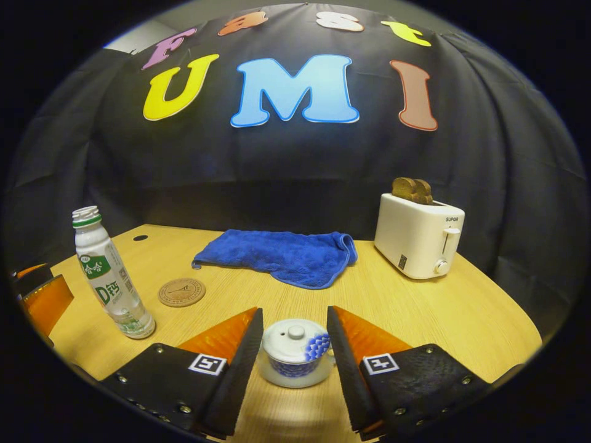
What distance separates the spot at [239, 363] from the camera?
A: 9.7 centimetres
B: 6.6 centimetres
-> B
How far away does the spot at [319, 167] sit from the point where this was shot?
A: 9.9 centimetres
B: 17.3 centimetres
C: 30.4 centimetres
D: 53.4 centimetres
-> D
What's the z-distance of the spot at [279, 89] from the camera?
A: 46.6 centimetres
B: 23.2 centimetres
-> A
What depth would a depth sensor at the camera report for the spot at [279, 303]?
A: 27.9 centimetres
B: 16.4 centimetres
-> A
How far is the spot at [420, 281] from where the picture was taken?
A: 32.3 centimetres
B: 11.1 centimetres
C: 18.9 centimetres
-> A
Compute the depth of the spot at [163, 252] in camera coordinates.
A: 26.4 centimetres
B: 43.9 centimetres
C: 73.2 centimetres
-> B
Depth of the spot at [345, 218] from the viewer?
A: 57.7 centimetres
B: 16.7 centimetres
C: 31.1 centimetres
-> A
